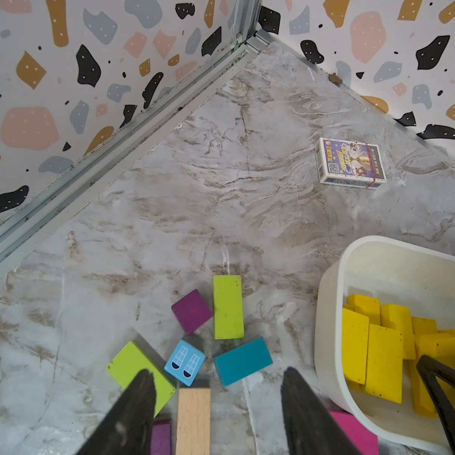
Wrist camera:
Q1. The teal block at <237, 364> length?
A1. 0.049 meters

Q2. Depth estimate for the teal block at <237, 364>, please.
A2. 0.230 meters

